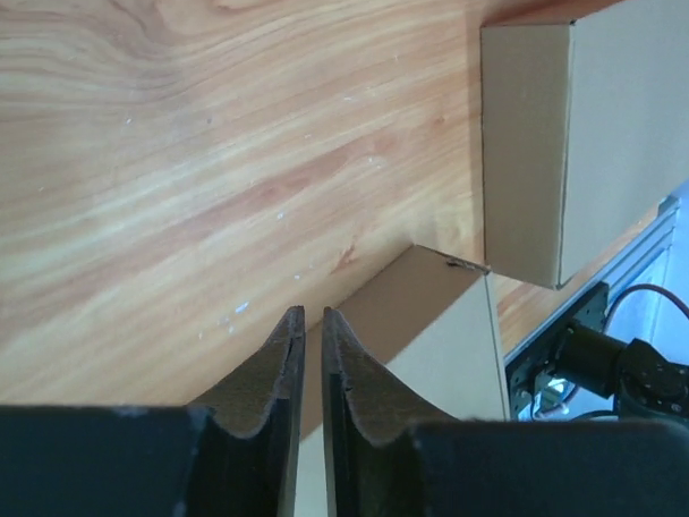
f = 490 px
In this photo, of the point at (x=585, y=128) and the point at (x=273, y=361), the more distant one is the point at (x=585, y=128).
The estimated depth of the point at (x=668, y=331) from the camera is 785 mm.
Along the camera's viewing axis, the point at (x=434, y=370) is 295 mm out.
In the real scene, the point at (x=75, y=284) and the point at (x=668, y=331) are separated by 855 mm, point to point.
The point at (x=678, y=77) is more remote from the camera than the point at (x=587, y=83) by 88 mm.
